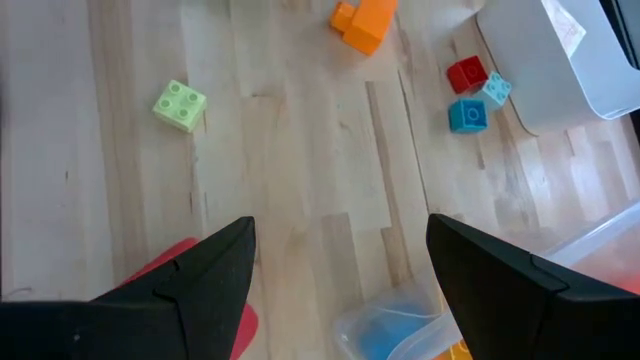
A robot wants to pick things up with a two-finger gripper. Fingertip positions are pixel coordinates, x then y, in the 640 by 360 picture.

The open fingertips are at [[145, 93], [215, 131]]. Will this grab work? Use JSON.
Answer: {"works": true}

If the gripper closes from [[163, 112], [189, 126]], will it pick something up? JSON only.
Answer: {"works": false, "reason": "too_narrow"}

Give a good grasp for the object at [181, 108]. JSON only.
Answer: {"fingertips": [[153, 95], [210, 124]]}

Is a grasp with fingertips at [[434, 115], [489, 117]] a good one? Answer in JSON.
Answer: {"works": true}

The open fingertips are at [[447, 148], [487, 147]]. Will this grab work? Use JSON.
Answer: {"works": false, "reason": "misses"}

